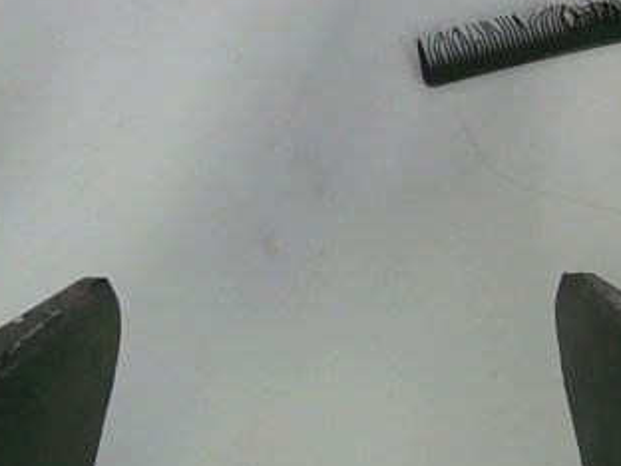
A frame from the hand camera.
Q: The comb at (x=586, y=28) is how far from the camera? Roughly is fine. Say it as you would aloud.
A: forty centimetres
Q: Checking: how far is pixel (x=544, y=457) from my camera right now? Roughly is fine. Say it as you would aloud.
A: thirty-five centimetres
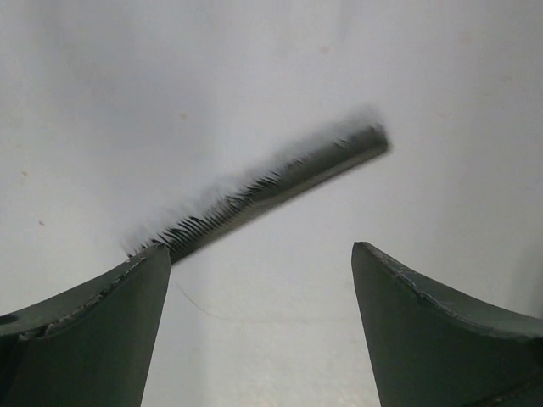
Q: Pixel (x=226, y=198) is how far from the camera? Roughly is fine. Say it as you would aloud.
A: twenty-two centimetres
Q: Checking: how far is the flat dark straight comb at (x=266, y=191) from my camera right now? Roughly is fine. Say it as you would aloud.
A: twenty-two centimetres
